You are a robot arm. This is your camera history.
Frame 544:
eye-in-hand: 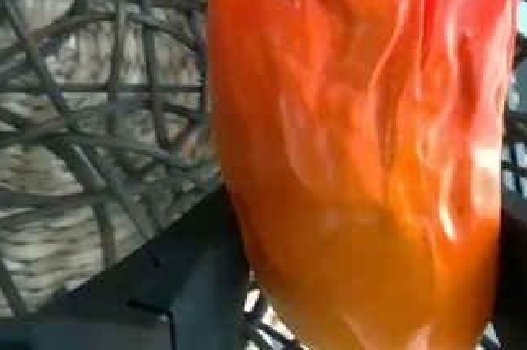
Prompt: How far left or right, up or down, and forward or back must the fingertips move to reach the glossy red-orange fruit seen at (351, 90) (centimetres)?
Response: left by 0.7 cm, then up by 3.4 cm, then back by 2.7 cm

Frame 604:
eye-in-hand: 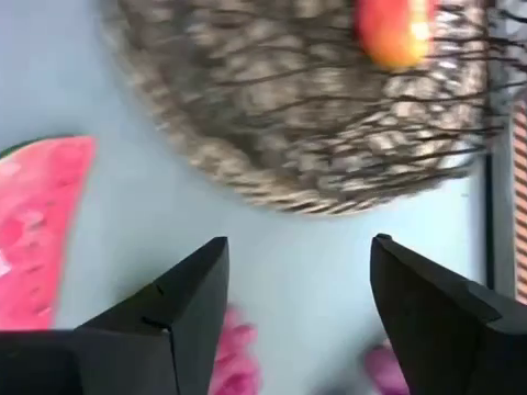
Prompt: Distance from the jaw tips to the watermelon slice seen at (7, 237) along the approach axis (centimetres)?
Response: 10.1 cm

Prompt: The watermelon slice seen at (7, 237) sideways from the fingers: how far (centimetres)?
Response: left by 17.6 cm

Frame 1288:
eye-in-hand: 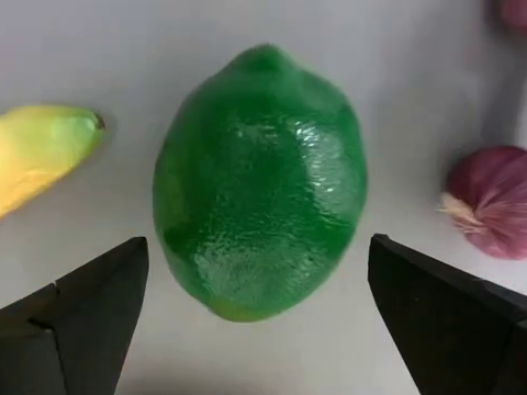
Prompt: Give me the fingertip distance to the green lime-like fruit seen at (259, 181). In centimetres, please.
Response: 2.9 cm

